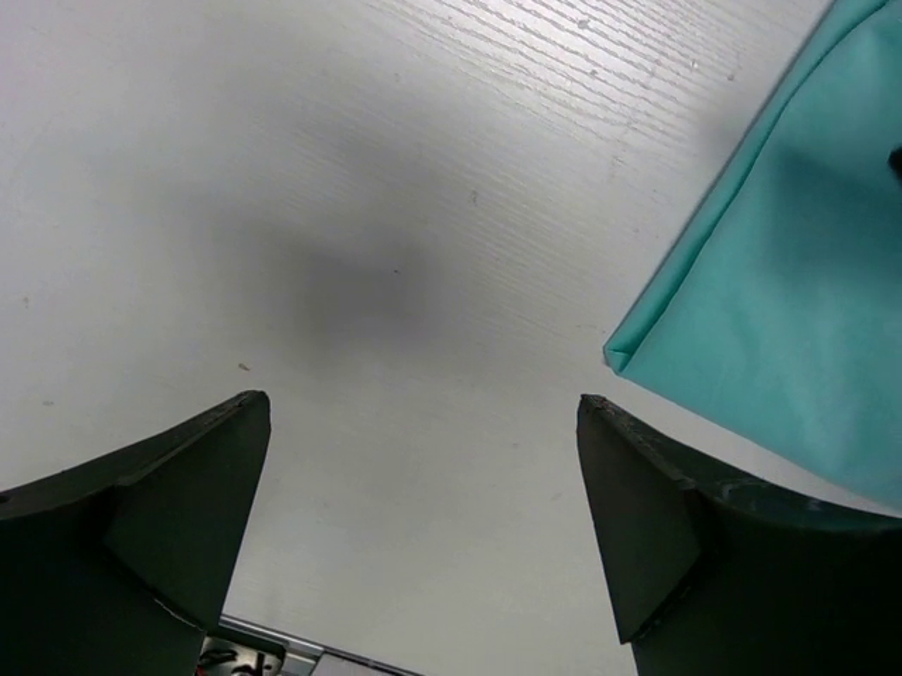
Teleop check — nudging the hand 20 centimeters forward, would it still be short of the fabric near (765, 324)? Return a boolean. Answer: False
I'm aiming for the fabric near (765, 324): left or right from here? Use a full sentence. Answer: To reach the fabric near (765, 324), the hand has to go right.
